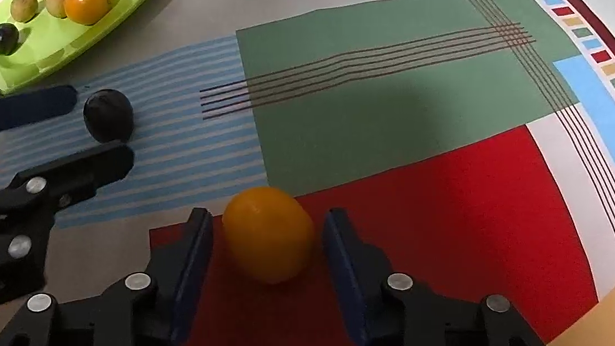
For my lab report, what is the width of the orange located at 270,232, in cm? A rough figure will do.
3 cm
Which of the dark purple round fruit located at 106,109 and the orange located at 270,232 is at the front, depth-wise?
the orange
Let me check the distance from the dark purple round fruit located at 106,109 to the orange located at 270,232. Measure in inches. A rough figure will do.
4 in
